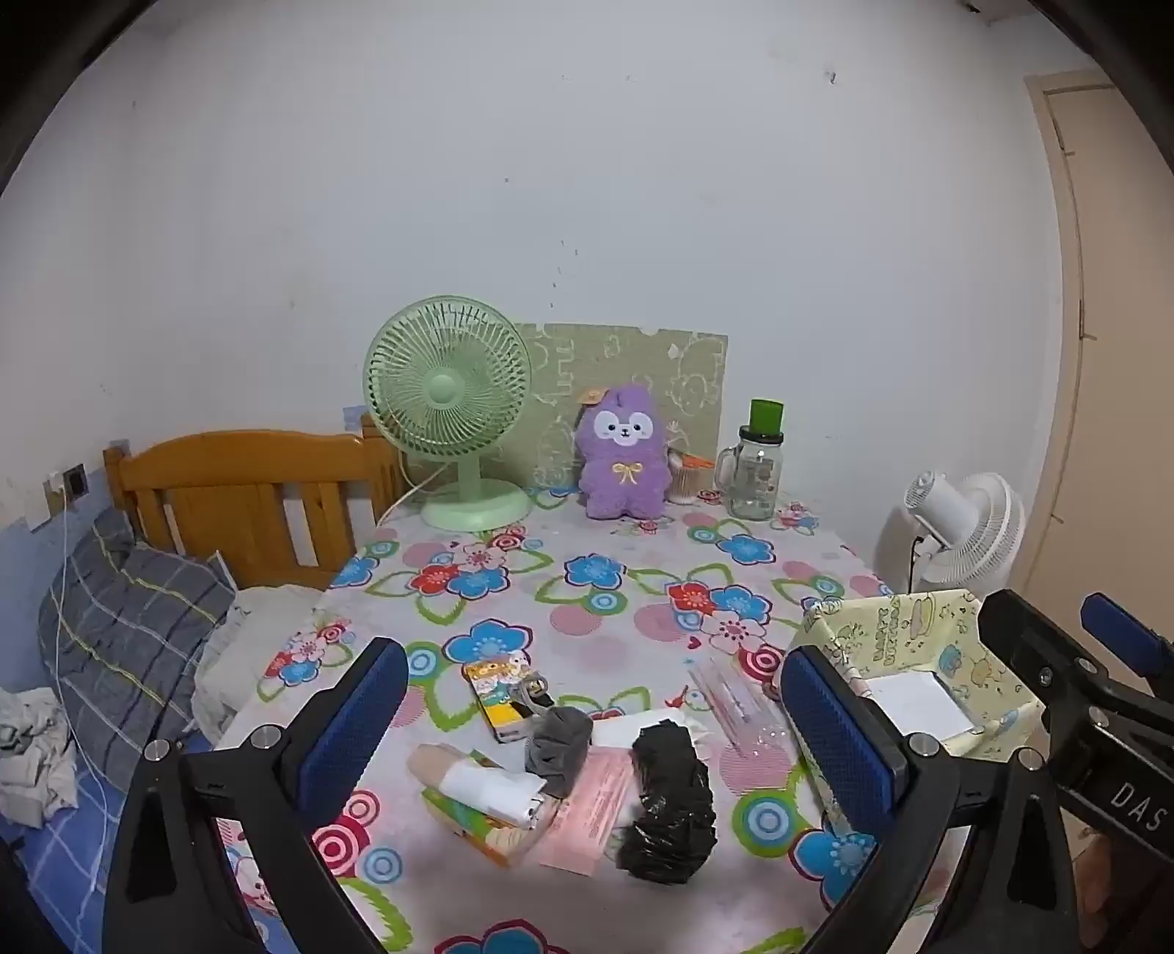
Along the horizontal axis of the image, is the green fan left or right of the black plastic bag at (670, 839)?
Answer:
left
When the green fan is moved over to the black plastic bag at (670, 839), does it end up farther from the camera or closer to it?
Answer:
closer
If the purple plush at (621, 432) marks the destination, how far should the green fan at (446, 376) travel left/right, up/down and forward/back as the camera sees it? In inches, please. Positive means right and down and forward.
Answer:
+8.6, +1.6, +7.1
